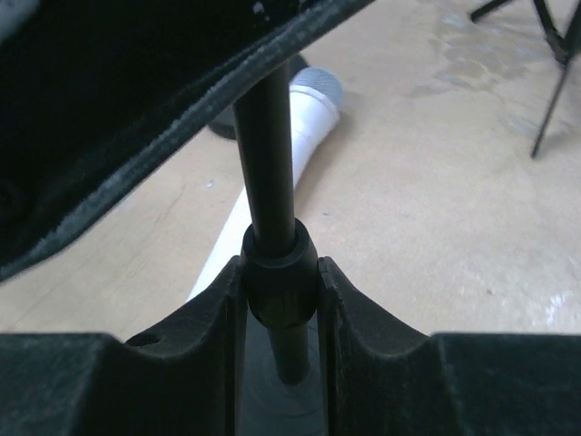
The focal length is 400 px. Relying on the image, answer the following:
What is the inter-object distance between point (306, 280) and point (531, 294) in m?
0.180

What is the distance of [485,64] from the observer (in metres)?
0.324

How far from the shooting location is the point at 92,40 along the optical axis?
0.050 meters

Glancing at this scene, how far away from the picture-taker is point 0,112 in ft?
0.180

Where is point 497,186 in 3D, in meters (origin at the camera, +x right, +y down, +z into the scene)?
(0.141, -0.021, 0.269)

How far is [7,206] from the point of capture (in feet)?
0.205

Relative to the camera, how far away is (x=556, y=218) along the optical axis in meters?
0.249

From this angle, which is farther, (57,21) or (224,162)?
(224,162)

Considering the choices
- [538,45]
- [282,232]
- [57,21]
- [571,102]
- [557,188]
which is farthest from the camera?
[538,45]

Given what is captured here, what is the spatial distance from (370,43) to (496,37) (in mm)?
106

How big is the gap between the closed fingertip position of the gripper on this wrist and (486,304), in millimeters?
151

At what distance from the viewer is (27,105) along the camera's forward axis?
0.055 metres

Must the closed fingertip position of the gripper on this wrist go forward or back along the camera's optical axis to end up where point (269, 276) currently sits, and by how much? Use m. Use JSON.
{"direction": "back", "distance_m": 0.037}

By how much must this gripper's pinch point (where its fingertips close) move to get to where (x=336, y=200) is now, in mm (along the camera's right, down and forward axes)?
(37, -31, 146)

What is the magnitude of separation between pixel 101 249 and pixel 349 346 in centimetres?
30.9

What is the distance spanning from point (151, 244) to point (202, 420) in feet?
0.898

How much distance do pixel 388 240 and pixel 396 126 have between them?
0.100 meters

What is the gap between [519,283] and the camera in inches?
9.26

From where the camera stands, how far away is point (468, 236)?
0.844ft

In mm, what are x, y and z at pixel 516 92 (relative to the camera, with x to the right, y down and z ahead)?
(173, -97, 303)

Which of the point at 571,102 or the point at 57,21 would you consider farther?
the point at 571,102

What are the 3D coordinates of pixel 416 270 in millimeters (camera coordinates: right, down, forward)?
(81, 34, 255)

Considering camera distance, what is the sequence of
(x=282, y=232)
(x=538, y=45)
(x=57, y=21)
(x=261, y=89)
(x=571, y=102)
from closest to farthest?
(x=57, y=21) → (x=261, y=89) → (x=282, y=232) → (x=571, y=102) → (x=538, y=45)

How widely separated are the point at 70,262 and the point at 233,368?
0.295 meters

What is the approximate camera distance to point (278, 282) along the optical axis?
4.47 inches

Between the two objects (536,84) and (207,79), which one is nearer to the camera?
(207,79)

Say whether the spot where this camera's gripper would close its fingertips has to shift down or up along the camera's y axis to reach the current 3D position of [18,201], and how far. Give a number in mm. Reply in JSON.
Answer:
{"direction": "up", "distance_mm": 20}
